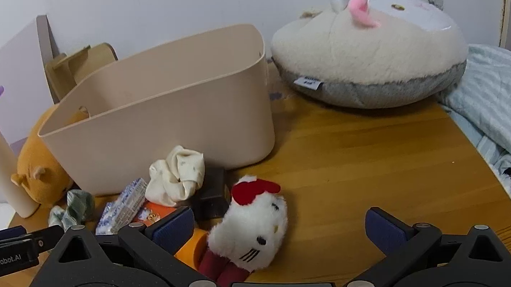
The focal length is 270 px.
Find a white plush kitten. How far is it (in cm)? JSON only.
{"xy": [250, 231], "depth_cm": 18.4}
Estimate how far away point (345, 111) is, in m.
0.360
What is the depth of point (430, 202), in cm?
22.7
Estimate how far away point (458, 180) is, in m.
0.239
